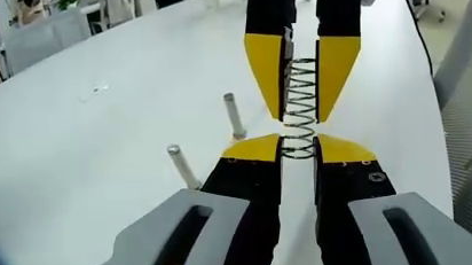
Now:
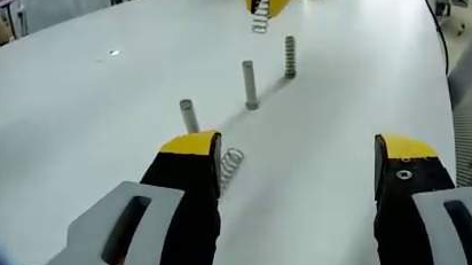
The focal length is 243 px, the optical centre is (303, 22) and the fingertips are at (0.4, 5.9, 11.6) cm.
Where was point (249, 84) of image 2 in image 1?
[233, 116]
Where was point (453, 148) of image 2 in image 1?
[445, 151]
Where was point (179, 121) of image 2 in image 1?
[171, 164]
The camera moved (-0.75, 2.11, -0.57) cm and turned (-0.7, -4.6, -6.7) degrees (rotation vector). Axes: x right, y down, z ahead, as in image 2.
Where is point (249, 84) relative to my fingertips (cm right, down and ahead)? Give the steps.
Match in image 1: (233, 116)
Lens distortion: too large to triangulate
Estimated depth ≈ 25.4 cm
Right of the camera ≈ -5.9 cm
Down from the camera ≈ 6.8 cm
From the fingertips = (right, down, depth) − fingertips = (-5.9, 6.8, 25.4) − (0.4, 5.9, 11.6) = (-6.3, 0.9, 13.8) cm
Is that point where the fingertips would close? no
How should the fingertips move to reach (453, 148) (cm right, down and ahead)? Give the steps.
Match in image 1: (445, 151)
Lens distortion: too large to triangulate
Estimated depth ≈ 18.4 cm
Right of the camera ≈ 14.9 cm
Down from the camera ≈ 12.6 cm
From the fingertips = (right, down, depth) − fingertips = (14.9, 12.6, 18.4) − (0.4, 5.9, 11.6) = (14.5, 6.7, 6.8) cm
Is that point where the fingertips would close? no
